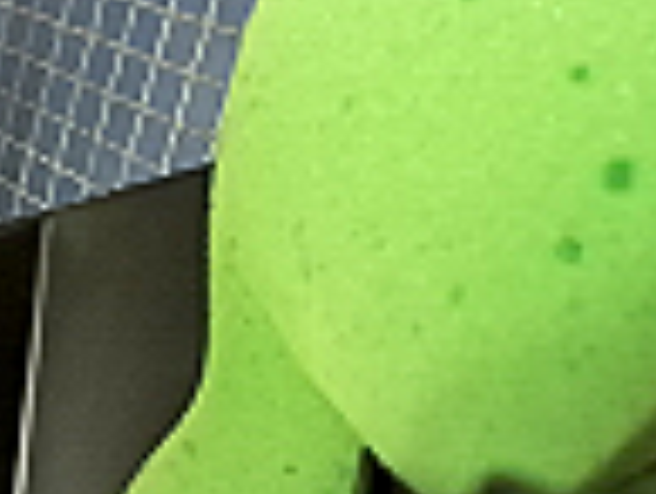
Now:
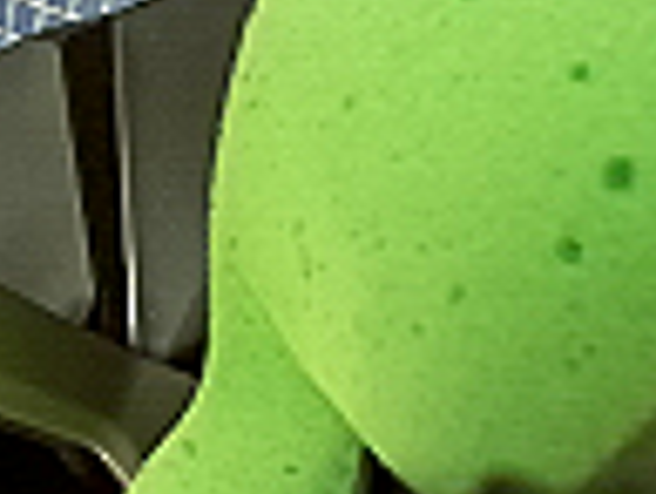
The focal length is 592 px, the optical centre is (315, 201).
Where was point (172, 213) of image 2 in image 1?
[72, 480]
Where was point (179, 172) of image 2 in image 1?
[85, 428]
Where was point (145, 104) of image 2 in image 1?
[62, 331]
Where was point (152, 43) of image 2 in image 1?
[78, 258]
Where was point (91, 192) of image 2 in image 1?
out of view
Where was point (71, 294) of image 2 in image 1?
out of view
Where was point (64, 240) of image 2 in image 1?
out of view
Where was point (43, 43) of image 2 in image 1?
out of view
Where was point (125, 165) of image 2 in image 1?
[30, 402]
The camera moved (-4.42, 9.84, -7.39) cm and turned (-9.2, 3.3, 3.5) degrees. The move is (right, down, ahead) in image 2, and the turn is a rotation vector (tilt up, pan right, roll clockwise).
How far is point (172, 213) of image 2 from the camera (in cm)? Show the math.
Match in image 1: (72, 480)
Lens distortion: small
Without the rotation = (72, 480) rotated by (9.2, -3.3, -3.5) degrees = (62, 391)
Disparity in y = 391 − 213 = 178 px
Pixels from centre = 391 − 201 = 190 px
Depth = (focal length × move down − pixels from centre × move ahead) ÷ disparity = (592 × 9.84 − 190 × (-7.39)) ÷ 178 = (5825.28 − (-1404.1)) ÷ 178 = 7229.38 ÷ 178 = 40.6 cm
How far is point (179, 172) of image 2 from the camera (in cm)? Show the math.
Match in image 1: (85, 428)
Lens distortion: small
Without the rotation = (85, 428) rotated by (9.2, -3.3, -3.5) degrees = (68, 342)
Disparity in y = 342 − 172 = 170 px
Pixels from centre = 342 − 201 = 141 px
Depth = (focal length × move down − pixels from centre × move ahead) ÷ disparity = (592 × 9.84 − 141 × (-7.39)) ÷ 170 = (5825.28 − (-1041.99)) ÷ 170 = 6867.27 ÷ 170 = 40.4 cm
